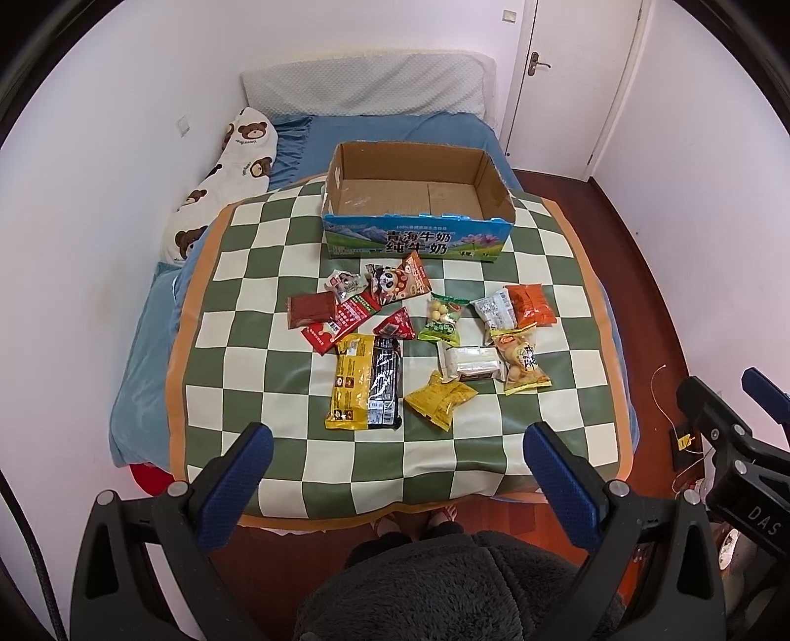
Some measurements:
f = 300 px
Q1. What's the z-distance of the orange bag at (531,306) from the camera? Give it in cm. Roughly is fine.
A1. 52 centimeters

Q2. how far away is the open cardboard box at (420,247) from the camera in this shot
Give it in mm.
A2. 536 millimeters

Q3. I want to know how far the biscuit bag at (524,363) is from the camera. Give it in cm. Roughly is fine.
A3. 47 centimeters

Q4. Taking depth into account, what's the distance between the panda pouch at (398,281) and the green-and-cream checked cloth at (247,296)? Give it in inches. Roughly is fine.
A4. 11 inches

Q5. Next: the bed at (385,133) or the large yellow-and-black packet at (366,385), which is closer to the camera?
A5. The large yellow-and-black packet

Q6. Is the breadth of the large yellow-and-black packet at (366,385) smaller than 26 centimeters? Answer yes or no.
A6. Yes

